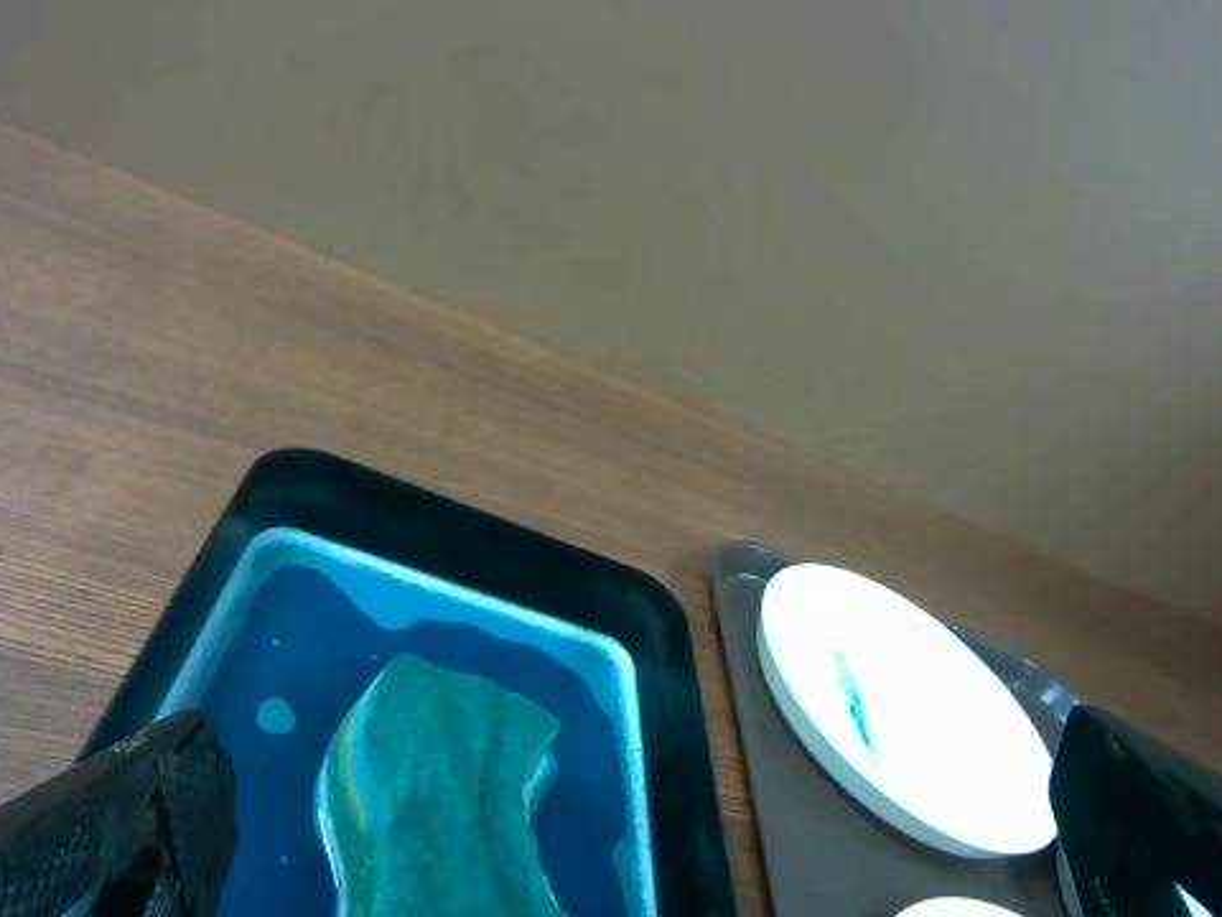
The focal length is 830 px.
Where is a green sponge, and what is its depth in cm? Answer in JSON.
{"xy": [441, 747], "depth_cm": 25.4}
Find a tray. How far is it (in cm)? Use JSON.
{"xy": [849, 869], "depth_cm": 34.3}
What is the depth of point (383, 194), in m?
0.553
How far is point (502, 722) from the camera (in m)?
0.273
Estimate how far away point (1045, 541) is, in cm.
80.8
